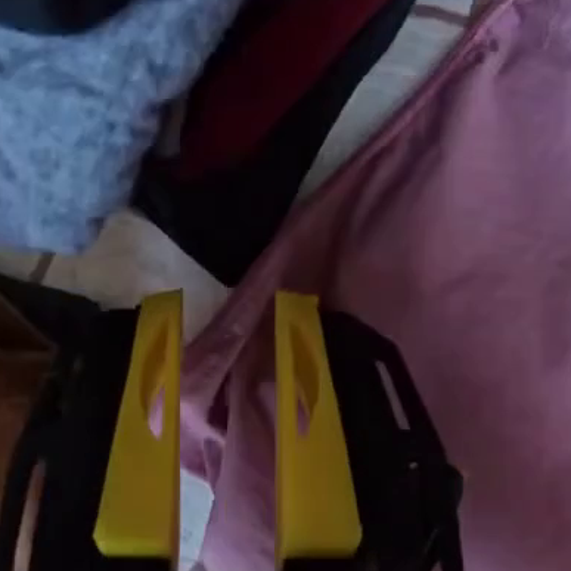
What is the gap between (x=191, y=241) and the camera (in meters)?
0.143

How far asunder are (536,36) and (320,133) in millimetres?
88

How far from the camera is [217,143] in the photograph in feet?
0.474

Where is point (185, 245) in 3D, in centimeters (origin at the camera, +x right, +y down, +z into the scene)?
(-3.5, -1.4, 14.3)

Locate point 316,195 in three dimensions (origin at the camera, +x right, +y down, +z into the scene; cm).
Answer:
(1.1, -2.9, 13.4)

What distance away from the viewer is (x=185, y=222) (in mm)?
144

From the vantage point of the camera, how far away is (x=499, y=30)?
124mm

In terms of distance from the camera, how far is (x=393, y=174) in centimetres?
13.2

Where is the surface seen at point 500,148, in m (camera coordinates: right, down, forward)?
(0.071, -0.044, 0.124)

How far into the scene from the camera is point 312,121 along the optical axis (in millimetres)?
139

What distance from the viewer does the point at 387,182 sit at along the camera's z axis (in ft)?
0.436

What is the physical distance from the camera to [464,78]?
0.412ft

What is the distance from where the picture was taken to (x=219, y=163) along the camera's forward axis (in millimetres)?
144
